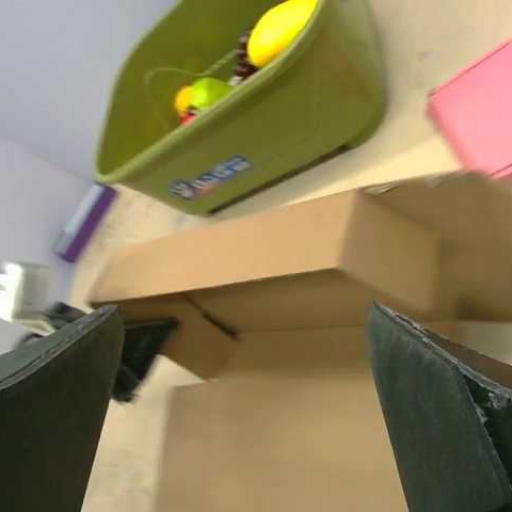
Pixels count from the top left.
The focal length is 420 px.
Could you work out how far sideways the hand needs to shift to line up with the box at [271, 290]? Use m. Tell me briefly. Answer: 0.025 meters right, roughly.
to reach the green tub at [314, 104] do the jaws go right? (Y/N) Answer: Y
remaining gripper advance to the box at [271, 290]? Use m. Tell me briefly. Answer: 0.141 meters or so.
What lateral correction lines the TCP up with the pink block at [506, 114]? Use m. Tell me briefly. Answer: Maybe 0.224 meters right.
